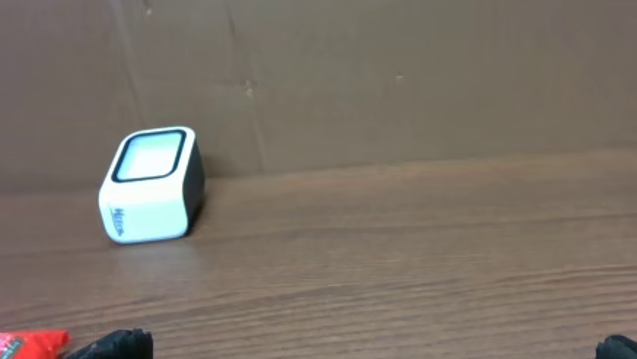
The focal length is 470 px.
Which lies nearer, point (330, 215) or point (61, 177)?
point (330, 215)

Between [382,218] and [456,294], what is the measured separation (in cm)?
14.8

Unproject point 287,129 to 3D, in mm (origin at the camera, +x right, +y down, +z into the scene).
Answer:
(-39, -67, 640)

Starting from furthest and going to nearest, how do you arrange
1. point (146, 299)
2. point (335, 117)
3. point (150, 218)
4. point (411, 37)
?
point (335, 117) → point (411, 37) → point (150, 218) → point (146, 299)

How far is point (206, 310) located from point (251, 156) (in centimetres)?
29.1

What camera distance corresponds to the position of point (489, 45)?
1.835ft

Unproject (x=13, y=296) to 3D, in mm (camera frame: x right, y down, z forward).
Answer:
(-286, 111, 477)

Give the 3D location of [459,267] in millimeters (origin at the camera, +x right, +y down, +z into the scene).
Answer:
(126, 78, 408)

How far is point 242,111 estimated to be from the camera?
2.085 feet

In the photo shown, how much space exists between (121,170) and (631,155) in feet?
1.999

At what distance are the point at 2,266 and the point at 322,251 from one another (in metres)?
0.346

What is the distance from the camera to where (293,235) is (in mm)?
503

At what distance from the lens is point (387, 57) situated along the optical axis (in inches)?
22.88

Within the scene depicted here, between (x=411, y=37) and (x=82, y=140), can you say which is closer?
(x=411, y=37)

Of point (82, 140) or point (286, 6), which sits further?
point (82, 140)

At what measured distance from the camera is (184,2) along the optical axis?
58.2 cm

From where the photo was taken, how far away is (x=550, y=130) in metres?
0.595

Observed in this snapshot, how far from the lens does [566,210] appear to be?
0.464 meters

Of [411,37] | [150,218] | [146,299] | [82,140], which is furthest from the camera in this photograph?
[82,140]

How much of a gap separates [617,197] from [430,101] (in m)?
0.246

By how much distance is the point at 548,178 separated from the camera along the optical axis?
53.2 centimetres

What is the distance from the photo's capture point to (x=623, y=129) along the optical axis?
22.91 inches

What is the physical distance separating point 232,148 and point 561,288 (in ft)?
1.483
